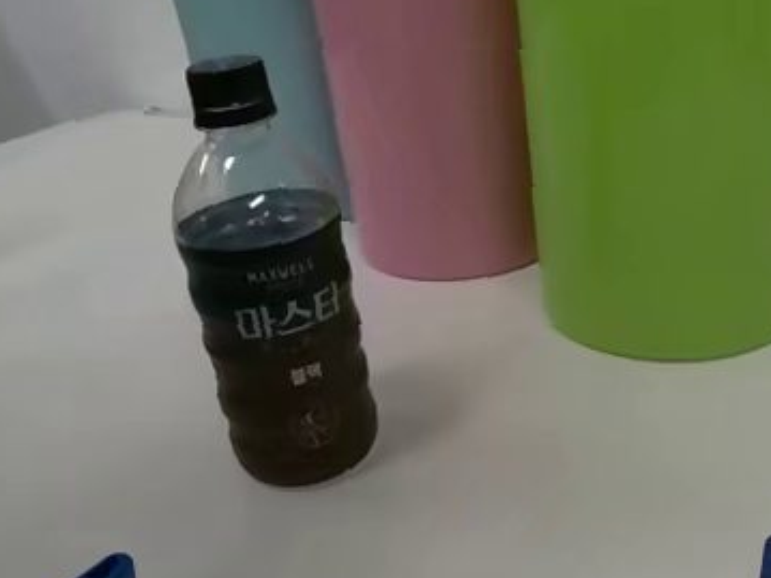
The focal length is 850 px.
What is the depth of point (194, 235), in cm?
32.3
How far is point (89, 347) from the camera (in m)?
0.519
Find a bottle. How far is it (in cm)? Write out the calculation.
Pixel: (271, 293)
Edges: (216, 60), (321, 479)
Size in pixels = √((321 - 216)² + (479 - 60)²) = 432 px
Actual size ≈ 17.9 cm
Depth = focal length × actual size / size in pixels = 850 × 17.9 / 432 = 35.2 cm
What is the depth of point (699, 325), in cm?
42.4
